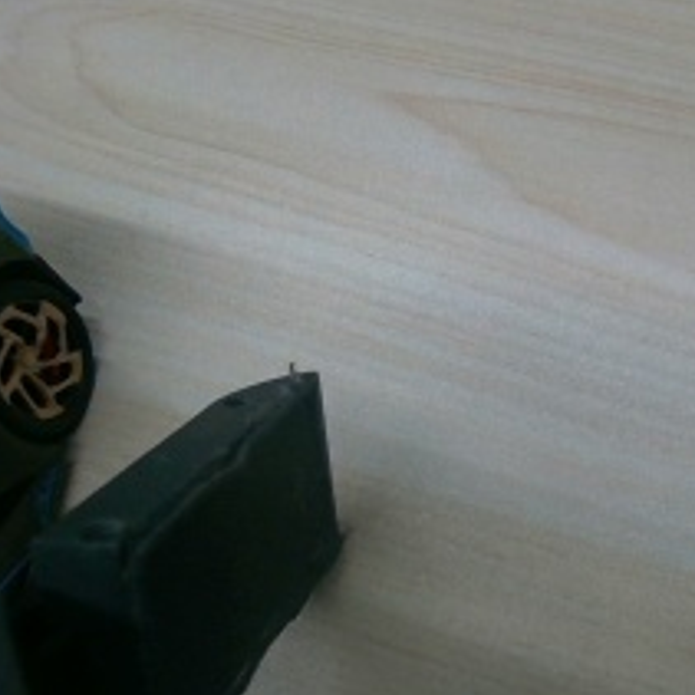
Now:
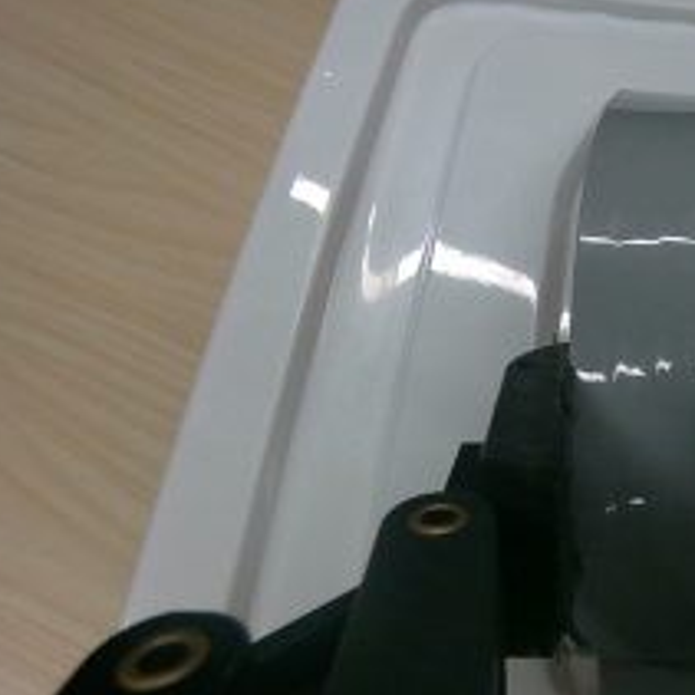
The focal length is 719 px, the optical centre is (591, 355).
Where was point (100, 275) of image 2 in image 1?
out of view
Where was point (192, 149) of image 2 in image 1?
out of view
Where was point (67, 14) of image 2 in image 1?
out of view
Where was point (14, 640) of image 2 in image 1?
out of view
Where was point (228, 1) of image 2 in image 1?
out of view
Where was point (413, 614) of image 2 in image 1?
on the gripper
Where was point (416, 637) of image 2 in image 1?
on the gripper
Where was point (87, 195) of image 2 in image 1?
out of view
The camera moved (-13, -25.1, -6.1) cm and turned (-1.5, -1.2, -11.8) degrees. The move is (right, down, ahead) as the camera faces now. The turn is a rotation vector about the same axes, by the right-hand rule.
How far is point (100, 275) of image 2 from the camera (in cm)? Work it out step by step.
Same point in image 1: out of view, so can't triangulate
Depth ≈ 28.2 cm
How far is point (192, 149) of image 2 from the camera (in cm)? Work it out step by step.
Same point in image 1: out of view, so can't triangulate
Depth ≈ 31.2 cm
